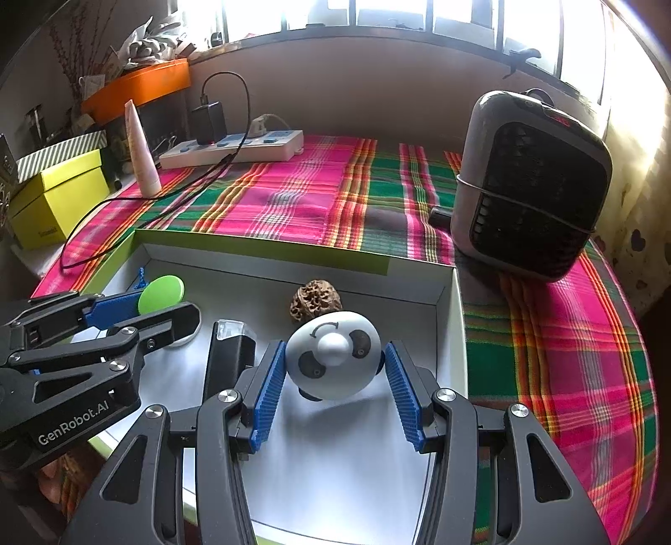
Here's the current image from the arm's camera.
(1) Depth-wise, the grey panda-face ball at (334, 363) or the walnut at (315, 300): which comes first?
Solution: the grey panda-face ball
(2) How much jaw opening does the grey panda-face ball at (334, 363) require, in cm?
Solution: 4.4 cm
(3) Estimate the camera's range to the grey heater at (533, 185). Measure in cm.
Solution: 11.7 cm
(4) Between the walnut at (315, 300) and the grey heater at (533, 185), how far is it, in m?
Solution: 0.151 m
